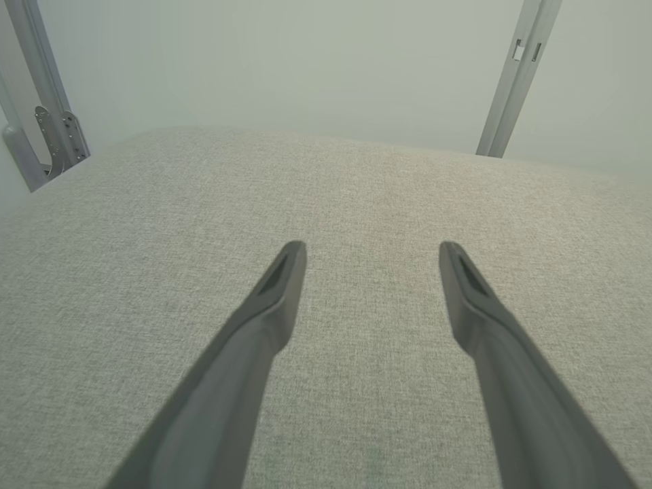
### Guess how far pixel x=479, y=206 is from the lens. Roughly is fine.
About 12 in.

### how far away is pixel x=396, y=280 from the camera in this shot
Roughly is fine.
9 in from the camera.

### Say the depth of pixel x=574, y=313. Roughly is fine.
About 8 in from the camera.

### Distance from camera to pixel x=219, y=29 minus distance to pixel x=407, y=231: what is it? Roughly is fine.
13 in more distance.

